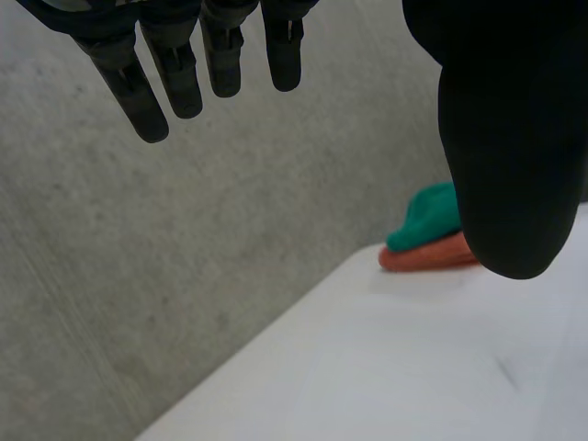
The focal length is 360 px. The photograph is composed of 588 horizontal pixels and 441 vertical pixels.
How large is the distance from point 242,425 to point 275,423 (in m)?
0.057

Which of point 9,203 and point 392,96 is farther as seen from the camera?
point 392,96

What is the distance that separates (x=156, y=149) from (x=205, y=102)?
16.4cm

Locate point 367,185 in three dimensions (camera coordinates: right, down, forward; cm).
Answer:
(21.7, -11.4, 107.2)

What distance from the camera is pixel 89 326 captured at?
58.1 centimetres

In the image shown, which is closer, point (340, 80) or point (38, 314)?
point (38, 314)

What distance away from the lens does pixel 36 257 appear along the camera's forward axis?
1.824 ft

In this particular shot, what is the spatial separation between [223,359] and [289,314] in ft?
0.542

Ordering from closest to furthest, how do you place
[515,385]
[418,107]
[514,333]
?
[515,385]
[514,333]
[418,107]

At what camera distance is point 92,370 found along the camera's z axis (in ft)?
1.878

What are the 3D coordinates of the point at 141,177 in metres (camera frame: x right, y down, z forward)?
(-0.288, -0.086, 0.677)

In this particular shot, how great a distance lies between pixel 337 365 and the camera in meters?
0.499

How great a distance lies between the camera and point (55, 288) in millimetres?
563

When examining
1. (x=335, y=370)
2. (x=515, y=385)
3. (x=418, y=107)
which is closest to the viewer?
(x=515, y=385)

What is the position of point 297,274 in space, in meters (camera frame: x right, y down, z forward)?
(0.005, 0.120, 0.855)

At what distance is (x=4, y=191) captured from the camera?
54.7 centimetres

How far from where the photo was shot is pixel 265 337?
0.725 m

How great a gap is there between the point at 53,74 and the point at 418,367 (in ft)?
2.395

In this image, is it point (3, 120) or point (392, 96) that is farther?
point (392, 96)

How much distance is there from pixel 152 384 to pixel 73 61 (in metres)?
0.591

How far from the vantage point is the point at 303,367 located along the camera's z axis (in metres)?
0.535

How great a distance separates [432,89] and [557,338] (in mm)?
1277

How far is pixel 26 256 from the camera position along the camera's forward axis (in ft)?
1.799
